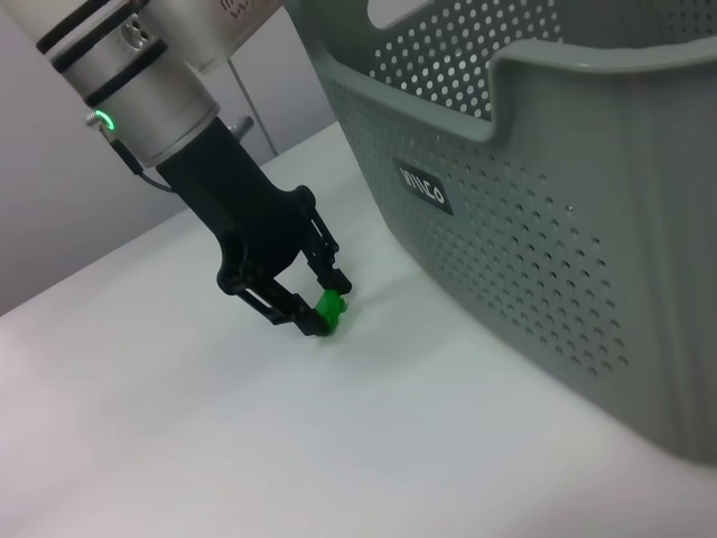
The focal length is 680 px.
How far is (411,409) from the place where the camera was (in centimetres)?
37.5

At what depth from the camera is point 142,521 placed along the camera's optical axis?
0.39m

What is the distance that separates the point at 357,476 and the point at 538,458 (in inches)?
3.66

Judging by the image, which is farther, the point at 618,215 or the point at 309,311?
the point at 309,311

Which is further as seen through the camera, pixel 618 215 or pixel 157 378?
pixel 157 378

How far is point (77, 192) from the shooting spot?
2.478 ft

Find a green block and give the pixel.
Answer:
(329,306)

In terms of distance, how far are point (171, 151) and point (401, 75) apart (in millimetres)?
229

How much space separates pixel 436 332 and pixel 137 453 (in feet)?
0.68

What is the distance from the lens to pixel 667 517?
277 mm

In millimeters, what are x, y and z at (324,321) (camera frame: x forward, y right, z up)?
(447, -27, -32)

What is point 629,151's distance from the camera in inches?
7.44

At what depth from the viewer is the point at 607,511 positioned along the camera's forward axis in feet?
0.95

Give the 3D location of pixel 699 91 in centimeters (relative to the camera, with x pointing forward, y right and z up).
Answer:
(16.1, 7.9, 4.3)

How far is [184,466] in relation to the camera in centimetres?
41.1

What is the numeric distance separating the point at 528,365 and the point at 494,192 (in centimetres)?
12.6

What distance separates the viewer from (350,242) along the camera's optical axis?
534 mm

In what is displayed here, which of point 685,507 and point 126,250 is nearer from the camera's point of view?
point 685,507
